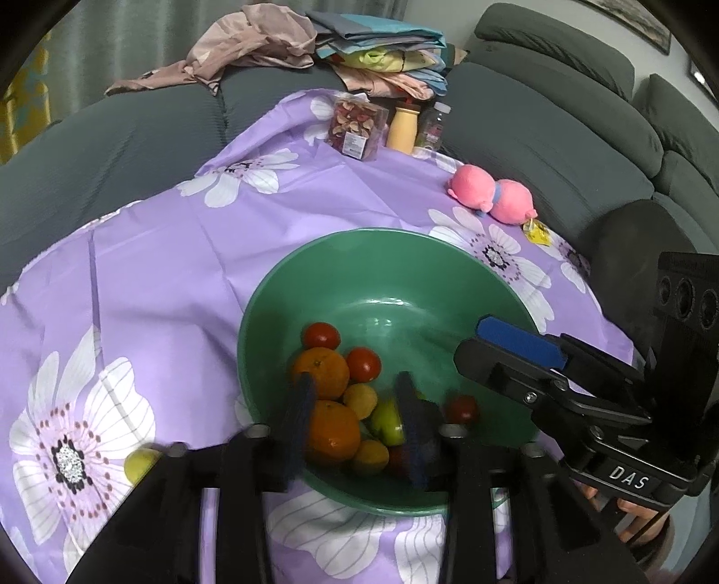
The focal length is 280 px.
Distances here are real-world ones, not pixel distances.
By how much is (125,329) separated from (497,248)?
0.507 m

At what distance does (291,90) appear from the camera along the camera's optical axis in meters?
0.417

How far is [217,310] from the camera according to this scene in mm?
232

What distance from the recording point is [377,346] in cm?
23.8

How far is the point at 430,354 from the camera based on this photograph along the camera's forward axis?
0.788 feet

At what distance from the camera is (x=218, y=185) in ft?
1.184

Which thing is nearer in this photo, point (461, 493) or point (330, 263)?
point (461, 493)

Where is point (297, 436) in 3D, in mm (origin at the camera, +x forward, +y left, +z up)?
(80, 19, -41)

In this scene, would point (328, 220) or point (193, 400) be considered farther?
point (328, 220)

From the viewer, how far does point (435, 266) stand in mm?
234

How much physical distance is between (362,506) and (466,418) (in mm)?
117

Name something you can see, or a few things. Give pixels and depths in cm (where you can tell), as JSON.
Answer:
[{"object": "yellow-green fruit", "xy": [139, 463]}, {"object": "pink plush toy", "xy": [492, 200], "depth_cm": 44.7}, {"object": "grey sofa", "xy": [539, 126], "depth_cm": 46.1}, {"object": "snack box", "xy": [357, 128], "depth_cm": 45.3}, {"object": "green bowl", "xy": [382, 234], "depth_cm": 22.3}]

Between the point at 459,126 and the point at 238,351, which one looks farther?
the point at 459,126

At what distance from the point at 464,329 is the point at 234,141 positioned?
500mm

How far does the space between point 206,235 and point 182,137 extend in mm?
264

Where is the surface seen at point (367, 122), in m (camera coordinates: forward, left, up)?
(0.440, -0.018, 0.351)

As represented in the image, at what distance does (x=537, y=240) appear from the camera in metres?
0.481

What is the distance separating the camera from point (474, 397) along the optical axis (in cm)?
20.5
